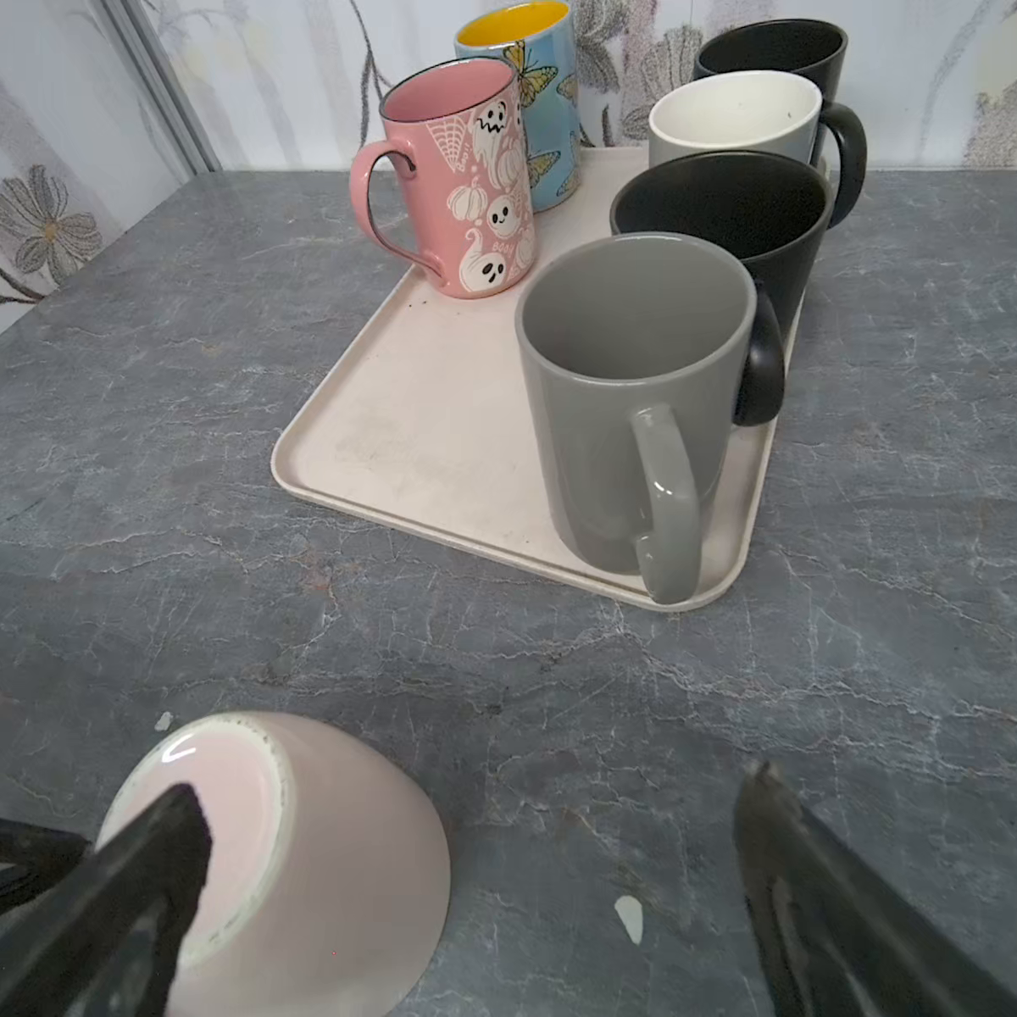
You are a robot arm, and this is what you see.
If a scanner bar swept this photo starting at its right side, which would it pass over later, the mug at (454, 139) or the dark handle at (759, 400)?
Answer:
the mug
If I push the dark handle from its right side, will it move toward the centre or away from the centre of the photo?
Answer:
toward the centre
If both were the same real size, which would look bigger in the photo: the dark handle or the mug?
Answer:
the dark handle
Cropping away the upper part of the picture bit by bit, which of the mug or the dark handle is the last to remain?
Answer:
the dark handle
Would the dark handle need a longer hook than the mug to pull it in to the camera?
Answer:
no
